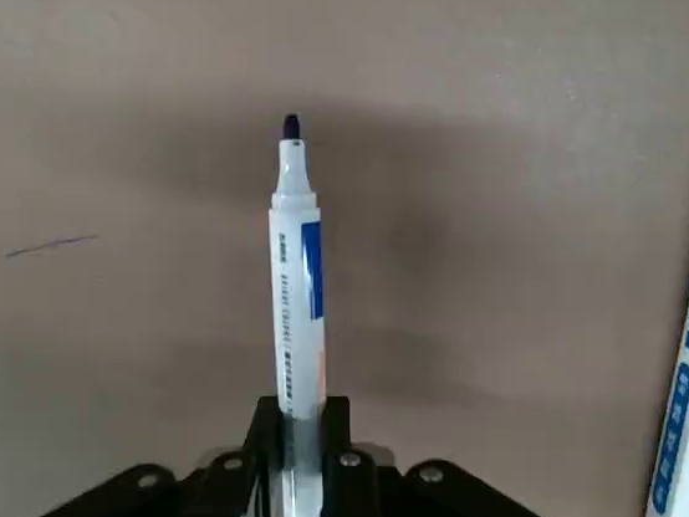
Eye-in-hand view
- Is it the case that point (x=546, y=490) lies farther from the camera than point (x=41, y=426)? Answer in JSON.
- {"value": false}
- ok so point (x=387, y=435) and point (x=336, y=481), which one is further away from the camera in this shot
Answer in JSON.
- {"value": "point (x=387, y=435)"}
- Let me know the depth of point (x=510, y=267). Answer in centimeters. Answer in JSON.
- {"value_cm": 17.3}
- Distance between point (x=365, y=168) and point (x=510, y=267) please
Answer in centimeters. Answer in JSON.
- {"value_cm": 6.3}
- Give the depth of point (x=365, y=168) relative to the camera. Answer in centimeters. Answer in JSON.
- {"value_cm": 17.3}
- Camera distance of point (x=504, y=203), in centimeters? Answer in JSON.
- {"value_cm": 16.8}
